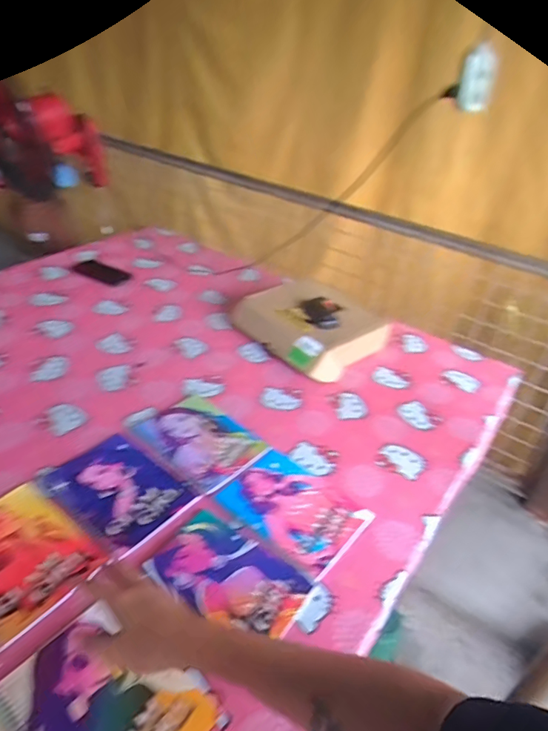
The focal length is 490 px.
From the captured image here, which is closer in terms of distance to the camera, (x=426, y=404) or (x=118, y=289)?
(x=426, y=404)

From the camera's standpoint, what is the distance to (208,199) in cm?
206.3

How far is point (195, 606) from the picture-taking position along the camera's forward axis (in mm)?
616

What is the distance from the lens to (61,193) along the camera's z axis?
191.4 cm

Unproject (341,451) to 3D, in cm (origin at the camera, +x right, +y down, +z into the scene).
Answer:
(12.0, 15.3, 86.4)

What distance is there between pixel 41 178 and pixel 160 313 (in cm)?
102.4

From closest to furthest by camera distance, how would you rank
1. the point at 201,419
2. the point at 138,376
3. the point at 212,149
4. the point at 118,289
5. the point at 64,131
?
the point at 201,419 → the point at 138,376 → the point at 118,289 → the point at 64,131 → the point at 212,149

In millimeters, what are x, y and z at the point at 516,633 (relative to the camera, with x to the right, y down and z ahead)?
(763, 842, 1536)

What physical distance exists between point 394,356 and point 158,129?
1.570m

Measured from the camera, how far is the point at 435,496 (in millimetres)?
812

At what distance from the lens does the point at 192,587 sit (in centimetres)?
63.1

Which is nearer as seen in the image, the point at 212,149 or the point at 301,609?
the point at 301,609

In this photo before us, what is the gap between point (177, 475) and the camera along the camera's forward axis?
78.2 cm

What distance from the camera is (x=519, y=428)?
1.294 metres

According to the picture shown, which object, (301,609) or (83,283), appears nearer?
(301,609)

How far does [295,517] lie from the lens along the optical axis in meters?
0.736

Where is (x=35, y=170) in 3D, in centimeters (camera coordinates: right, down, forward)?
(-88.2, -72.0, 181.0)

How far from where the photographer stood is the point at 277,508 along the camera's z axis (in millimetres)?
745

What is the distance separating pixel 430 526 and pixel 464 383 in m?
0.445

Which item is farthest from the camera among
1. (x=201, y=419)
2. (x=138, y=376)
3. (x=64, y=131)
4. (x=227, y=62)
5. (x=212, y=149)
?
(x=212, y=149)

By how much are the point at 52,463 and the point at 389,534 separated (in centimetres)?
55.2

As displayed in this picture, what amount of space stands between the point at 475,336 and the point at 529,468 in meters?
0.404

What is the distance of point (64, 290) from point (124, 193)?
864 millimetres
